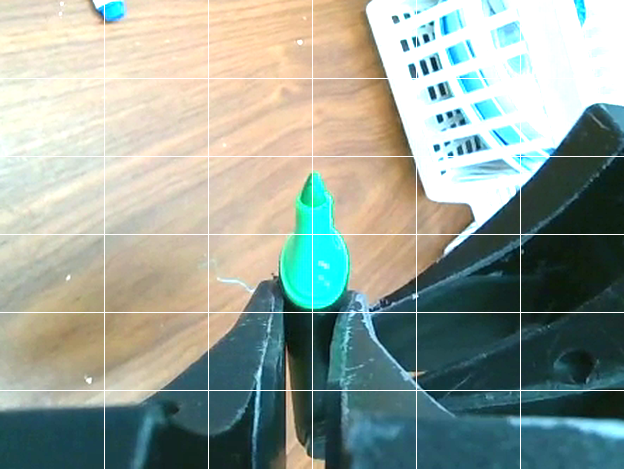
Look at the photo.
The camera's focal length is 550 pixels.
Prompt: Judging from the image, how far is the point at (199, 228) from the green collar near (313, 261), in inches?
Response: 7.4 in

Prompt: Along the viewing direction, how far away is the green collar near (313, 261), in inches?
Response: 5.0 in

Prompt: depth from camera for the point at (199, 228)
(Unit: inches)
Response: 12.0 in

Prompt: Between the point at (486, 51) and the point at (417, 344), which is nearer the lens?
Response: the point at (417, 344)

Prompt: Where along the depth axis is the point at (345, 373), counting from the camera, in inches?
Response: 3.5 in

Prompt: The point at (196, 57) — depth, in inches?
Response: 12.4 in

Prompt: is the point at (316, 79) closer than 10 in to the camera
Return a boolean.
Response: false

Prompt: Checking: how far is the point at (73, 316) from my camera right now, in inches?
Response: 9.9 in

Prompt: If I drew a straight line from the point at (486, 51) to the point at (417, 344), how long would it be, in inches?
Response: 10.4 in

